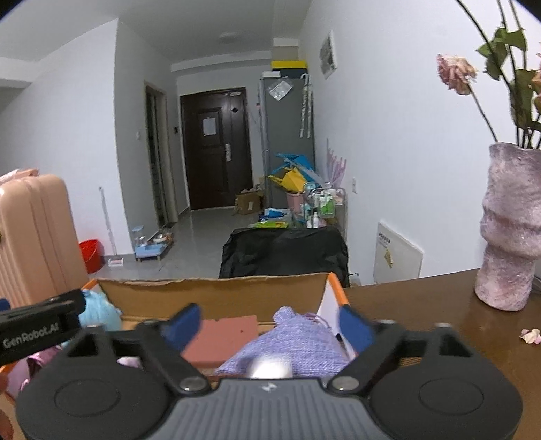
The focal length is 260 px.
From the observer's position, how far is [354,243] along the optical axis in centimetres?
166.0

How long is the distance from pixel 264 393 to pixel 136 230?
286.7 centimetres

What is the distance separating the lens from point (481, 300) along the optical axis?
29.4 cm

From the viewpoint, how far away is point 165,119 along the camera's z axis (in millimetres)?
3471

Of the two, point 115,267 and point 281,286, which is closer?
point 281,286

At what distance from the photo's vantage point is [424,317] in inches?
11.25

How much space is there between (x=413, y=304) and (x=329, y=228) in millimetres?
680

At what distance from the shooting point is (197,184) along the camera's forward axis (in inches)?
177.21

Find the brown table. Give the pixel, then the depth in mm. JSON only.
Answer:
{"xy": [426, 308], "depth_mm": 304}

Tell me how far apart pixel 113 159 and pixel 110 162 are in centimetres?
4.5

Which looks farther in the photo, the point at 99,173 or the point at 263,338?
the point at 99,173

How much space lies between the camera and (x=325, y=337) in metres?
0.184

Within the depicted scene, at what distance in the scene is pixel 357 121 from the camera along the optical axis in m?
1.431

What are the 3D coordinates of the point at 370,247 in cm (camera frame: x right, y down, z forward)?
(56.7, 15.1, 139.9)

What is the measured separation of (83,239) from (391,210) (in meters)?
2.937

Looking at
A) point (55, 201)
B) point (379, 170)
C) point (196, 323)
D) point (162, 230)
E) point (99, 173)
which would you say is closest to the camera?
point (196, 323)

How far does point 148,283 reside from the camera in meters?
0.304

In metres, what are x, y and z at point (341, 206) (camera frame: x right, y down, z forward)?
(0.488, -0.096, 1.749)
